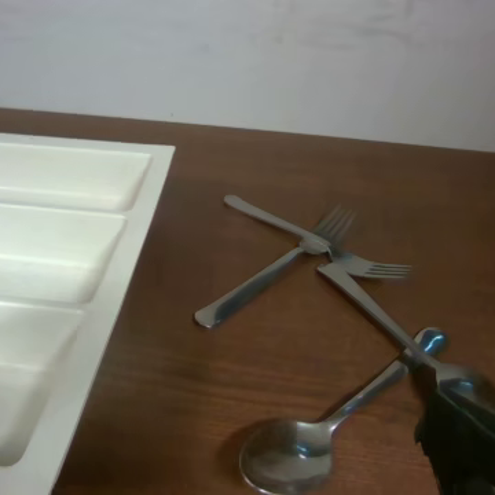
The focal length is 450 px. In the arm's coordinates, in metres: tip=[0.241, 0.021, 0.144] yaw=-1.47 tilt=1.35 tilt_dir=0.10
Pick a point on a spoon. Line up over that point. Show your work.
Spoon: at (286, 448)
Going straight down, the gripper lands: below the picture
Error right in the picture ≈ 0.051 m
Error up in the picture ≈ 0.074 m
Picture right, in the arm's axes = (cos(yaw), sin(yaw)) = (cos(-1.47), sin(-1.47)) = (0.101, -0.995)
Picture up, in the arm's axes = (-sin(yaw), cos(yaw)) = (0.995, 0.101)
Move = error right × picture right + error up × picture up = 0.051 × (0.101, -0.995) + 0.074 × (0.995, 0.101) = (0.079, -0.043) m
Goal = tip + move = (0.241, 0.021) + (0.079, -0.043) = (0.320, -0.022) m
Length of the move = √(0.079² + (-0.043)²) = 0.090 m
Lined up already (within 0.02 m)? 0.090 ≥ 0.02, so no
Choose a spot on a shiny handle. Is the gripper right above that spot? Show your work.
Shiny handle: at (234, 300)
Going straight down, the gripper lands: below the picture
Error right in the picture ≈ 0.026 m
Error up in the picture ≈ 0.192 m
Picture right, in the arm's axes = (cos(yaw), sin(yaw)) = (cos(-1.47), sin(-1.47)) = (0.101, -0.995)
Picture up, in the arm's axes = (-sin(yaw), cos(yaw)) = (0.995, 0.101)
Move = error right × picture right + error up × picture up = 0.026 × (0.101, -0.995) + 0.192 × (0.995, 0.101) = (0.194, -0.006) m
Goal = tip + move = (0.241, 0.021) + (0.194, -0.006) = (0.435, 0.015) m
Length of the move = √(0.194² + (-0.006)²) = 0.194 m
Lined up (within 0.02 m)? 0.194 ≥ 0.02, so no
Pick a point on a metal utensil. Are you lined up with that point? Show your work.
Metal utensil: at (366, 268)
Going straight down, the gripper lands: below the picture
Error right in the picture ≈ 0.140 m
Error up in the picture ≈ 0.235 m
Picture right, in the arm's axes = (cos(yaw), sin(yaw)) = (cos(-1.47), sin(-1.47)) = (0.101, -0.995)
Picture up, in the arm's axes = (-sin(yaw), cos(yaw)) = (0.995, 0.101)
Move = error right × picture right + error up × picture up = 0.140 × (0.101, -0.995) + 0.235 × (0.995, 0.101) = (0.248, -0.116) m
Goal = tip + move = (0.241, 0.021) + (0.248, -0.116) = (0.489, -0.095) m
Length of the move = √(0.248² + (-0.116)²) = 0.274 m
Lined up (within 0.02 m)? 0.274 ≥ 0.02, so no
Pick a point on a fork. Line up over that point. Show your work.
Fork: at (329, 231)
Going straight down, the gripper lands: below the picture
Error right in the picture ≈ 0.120 m
Error up in the picture ≈ 0.287 m
Picture right, in the arm's axes = (cos(yaw), sin(yaw)) = (cos(-1.47), sin(-1.47)) = (0.101, -0.995)
Picture up, in the arm's axes = (-sin(yaw), cos(yaw)) = (0.995, 0.101)
Move = error right × picture right + error up × picture up = 0.120 × (0.101, -0.995) + 0.287 × (0.995, 0.101) = (0.298, -0.090) m
Goal = tip + move = (0.241, 0.021) + (0.298, -0.090) = (0.539, -0.069) m
Length of the move = √(0.298² + (-0.090)²) = 0.311 m
Lined up already (within 0.02 m)? 0.311 ≥ 0.02, so no
